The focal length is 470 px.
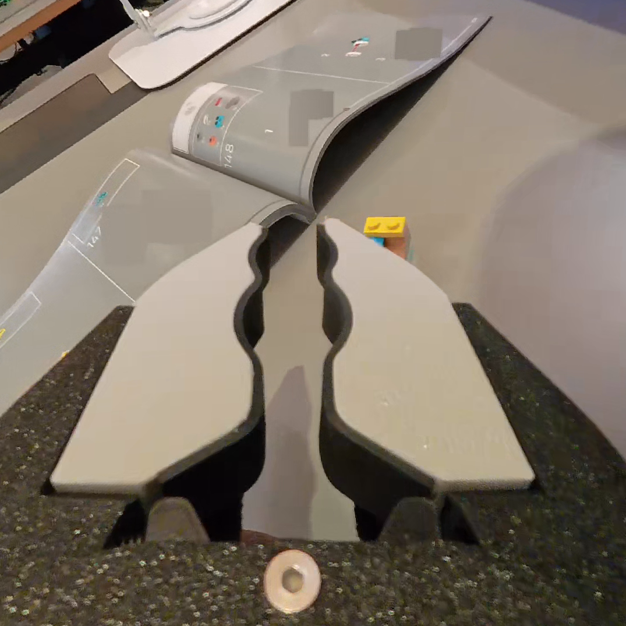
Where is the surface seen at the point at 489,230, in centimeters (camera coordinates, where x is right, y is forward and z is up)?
(7.2, 19.3, 3.6)

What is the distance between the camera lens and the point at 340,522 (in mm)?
156

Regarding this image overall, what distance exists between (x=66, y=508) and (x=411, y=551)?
43mm

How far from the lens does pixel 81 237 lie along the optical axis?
0.857 feet

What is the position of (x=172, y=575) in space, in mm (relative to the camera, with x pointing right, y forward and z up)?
(-15, 53, -27)

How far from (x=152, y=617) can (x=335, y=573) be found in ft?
0.062

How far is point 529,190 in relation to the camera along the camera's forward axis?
0.197m

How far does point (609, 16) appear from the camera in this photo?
236 mm

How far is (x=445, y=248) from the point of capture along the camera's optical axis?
0.196 meters

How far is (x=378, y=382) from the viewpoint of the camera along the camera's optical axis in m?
0.080

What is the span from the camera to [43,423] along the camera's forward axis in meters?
0.072

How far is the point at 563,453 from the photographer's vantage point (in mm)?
71

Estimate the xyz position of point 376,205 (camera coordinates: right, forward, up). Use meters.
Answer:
(0.030, 0.222, 0.054)

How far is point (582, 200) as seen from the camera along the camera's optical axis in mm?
186
